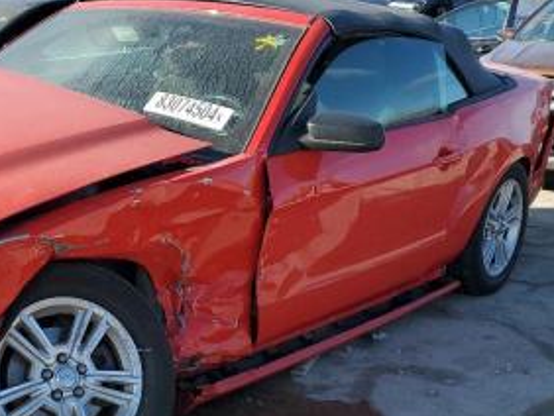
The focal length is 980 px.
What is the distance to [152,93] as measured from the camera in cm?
387

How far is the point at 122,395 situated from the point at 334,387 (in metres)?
1.35

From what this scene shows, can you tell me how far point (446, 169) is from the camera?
489 centimetres

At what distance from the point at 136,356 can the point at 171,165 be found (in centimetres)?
67

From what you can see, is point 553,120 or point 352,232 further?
point 553,120

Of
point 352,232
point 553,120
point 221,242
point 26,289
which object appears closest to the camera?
point 26,289

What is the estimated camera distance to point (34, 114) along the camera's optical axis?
3.54 meters

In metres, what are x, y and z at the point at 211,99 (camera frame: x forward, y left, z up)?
(3.80, 0.26, 0.41)

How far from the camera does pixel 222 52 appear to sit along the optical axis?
13.2 ft

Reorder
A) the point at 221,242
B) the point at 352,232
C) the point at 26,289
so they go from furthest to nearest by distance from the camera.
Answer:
the point at 352,232, the point at 221,242, the point at 26,289

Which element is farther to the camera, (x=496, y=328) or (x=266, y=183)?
(x=496, y=328)

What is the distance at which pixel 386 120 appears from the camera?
4.48 m

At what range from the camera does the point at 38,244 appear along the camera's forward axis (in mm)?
2846

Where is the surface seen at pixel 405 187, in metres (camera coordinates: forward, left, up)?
(4.51, -0.57, 0.09)

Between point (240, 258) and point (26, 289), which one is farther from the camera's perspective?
point (240, 258)

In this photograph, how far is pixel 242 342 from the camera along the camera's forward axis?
3673 mm

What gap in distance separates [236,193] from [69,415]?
0.98 m

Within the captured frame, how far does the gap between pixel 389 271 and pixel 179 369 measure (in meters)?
1.46

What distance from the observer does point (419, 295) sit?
5298mm

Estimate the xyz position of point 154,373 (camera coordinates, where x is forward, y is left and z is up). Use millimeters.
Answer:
(3244, 411, -558)

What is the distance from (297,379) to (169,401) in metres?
1.13

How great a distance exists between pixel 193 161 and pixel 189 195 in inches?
7.3

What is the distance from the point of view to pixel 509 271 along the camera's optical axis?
6.07 meters
